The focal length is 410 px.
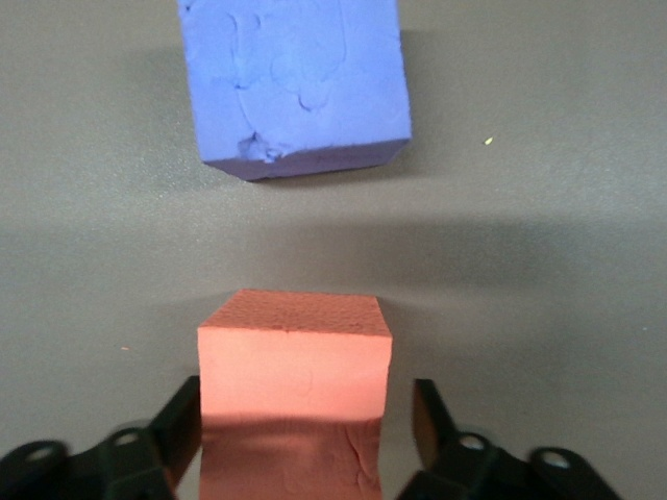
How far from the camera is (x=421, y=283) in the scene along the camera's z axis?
0.18m

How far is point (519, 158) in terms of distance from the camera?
6.80 inches

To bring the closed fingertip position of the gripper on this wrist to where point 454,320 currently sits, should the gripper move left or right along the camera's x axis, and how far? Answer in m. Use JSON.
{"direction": "right", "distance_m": 0.063}

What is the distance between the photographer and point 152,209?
174 millimetres

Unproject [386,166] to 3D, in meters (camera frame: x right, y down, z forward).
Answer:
(0.021, -0.038, 0.173)

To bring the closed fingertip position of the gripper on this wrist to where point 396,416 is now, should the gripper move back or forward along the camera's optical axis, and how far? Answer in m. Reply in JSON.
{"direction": "forward", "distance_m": 0.019}

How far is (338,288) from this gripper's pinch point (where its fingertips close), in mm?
51

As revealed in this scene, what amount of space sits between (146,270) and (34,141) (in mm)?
72

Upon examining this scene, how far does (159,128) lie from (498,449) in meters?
0.17

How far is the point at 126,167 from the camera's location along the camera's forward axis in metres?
0.17

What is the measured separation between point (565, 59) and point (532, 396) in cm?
14.8

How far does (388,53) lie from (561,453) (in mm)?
115

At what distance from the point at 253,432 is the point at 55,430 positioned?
122 mm

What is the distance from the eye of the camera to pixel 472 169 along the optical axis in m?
0.17

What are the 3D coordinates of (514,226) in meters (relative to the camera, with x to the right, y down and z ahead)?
(0.077, -0.012, 0.175)

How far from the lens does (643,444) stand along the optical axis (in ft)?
0.61

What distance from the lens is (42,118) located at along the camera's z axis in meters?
0.17

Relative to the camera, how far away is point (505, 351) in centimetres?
18.0

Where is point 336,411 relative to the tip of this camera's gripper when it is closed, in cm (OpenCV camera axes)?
(1.0, -1.5, -4.2)

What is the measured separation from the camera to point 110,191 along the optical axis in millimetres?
173

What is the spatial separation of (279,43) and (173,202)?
0.09 metres

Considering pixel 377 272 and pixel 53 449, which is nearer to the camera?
pixel 53 449

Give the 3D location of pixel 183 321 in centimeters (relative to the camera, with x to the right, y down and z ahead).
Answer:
(-6.8, 3.0, 17.9)

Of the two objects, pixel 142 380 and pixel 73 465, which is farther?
pixel 142 380
